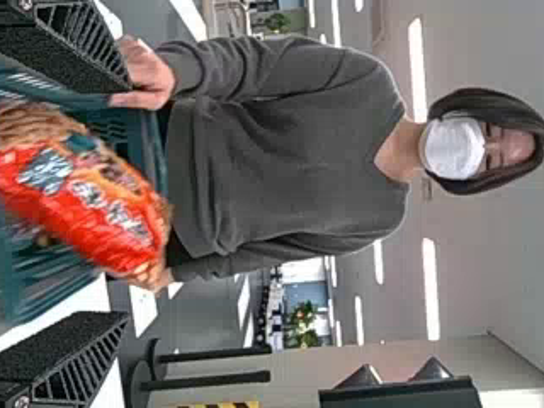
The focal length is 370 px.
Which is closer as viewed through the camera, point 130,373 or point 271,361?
point 130,373

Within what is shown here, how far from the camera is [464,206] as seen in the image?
3299mm

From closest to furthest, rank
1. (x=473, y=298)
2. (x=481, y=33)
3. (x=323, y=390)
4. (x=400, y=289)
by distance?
(x=323, y=390), (x=481, y=33), (x=473, y=298), (x=400, y=289)

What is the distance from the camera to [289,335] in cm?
1048.5

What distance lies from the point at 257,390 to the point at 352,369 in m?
0.714

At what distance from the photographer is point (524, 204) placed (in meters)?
2.473

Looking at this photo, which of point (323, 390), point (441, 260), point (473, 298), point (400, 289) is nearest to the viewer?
point (323, 390)

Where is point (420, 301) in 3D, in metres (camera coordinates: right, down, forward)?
(1.866, 1.229, 4.623)

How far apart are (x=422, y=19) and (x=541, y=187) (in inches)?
93.56

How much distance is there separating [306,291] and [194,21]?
1027.3 cm

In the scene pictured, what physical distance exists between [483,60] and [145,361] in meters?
3.361

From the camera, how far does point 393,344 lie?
3.034 meters

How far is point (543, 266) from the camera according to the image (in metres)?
2.342

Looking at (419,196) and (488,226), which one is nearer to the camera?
(488,226)

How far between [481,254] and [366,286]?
4885 millimetres

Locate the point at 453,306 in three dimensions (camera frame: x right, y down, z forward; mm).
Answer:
(1828, 1040, 3714)

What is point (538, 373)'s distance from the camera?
242.1 cm

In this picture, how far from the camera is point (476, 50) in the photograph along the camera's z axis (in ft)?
9.423

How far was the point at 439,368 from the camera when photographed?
1859mm

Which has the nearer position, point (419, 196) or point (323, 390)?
point (323, 390)

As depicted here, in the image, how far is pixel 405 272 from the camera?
5.133 m

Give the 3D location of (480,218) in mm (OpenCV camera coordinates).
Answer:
(1732, 120, 3057)

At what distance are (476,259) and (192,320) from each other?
9.123 feet
